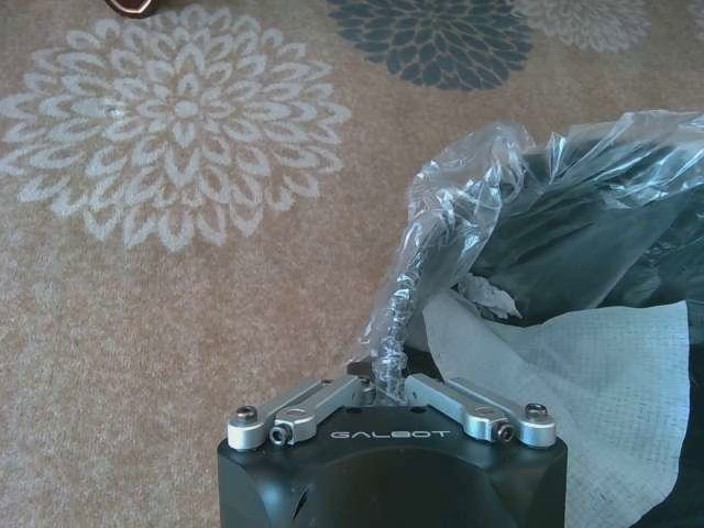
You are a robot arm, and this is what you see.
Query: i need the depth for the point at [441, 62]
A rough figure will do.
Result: 0.73 meters
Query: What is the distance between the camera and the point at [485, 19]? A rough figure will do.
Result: 0.80 meters
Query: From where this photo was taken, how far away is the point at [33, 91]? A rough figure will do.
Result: 0.57 meters
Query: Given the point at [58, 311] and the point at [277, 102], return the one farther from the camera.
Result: The point at [277, 102]
